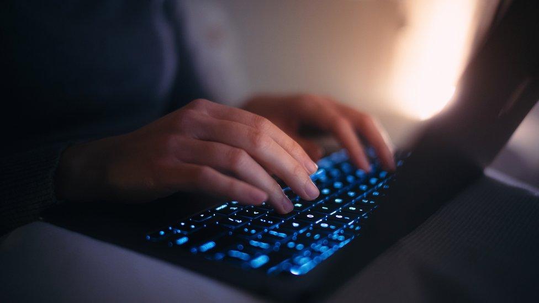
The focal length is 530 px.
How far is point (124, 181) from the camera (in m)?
0.476
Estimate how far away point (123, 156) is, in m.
0.488
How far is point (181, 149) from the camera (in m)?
0.476
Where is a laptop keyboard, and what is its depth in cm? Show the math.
Position in the image: (289, 229)
Edges: (154, 244), (393, 178)
Span in the image = √((393 − 154)² + (244 − 178)²) = 248 px
Actual span ≈ 19.5 cm
Distance = focal length × actual span ÷ span in the image = 530 × 19.5 ÷ 248 = 41.7 cm
